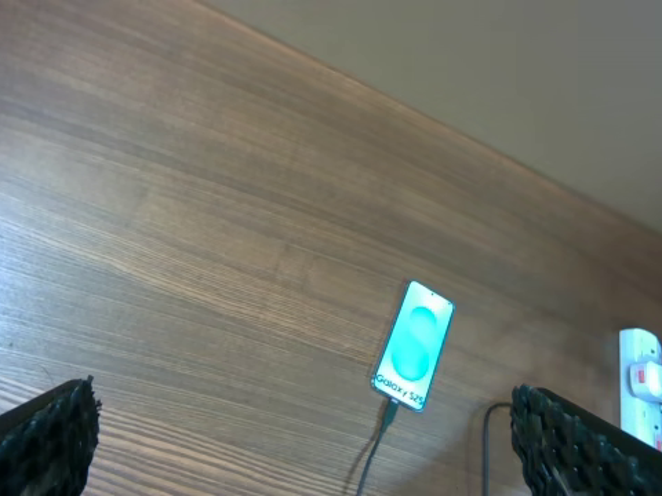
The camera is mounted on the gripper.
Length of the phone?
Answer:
14.3 centimetres
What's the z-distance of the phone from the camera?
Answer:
52.1 centimetres
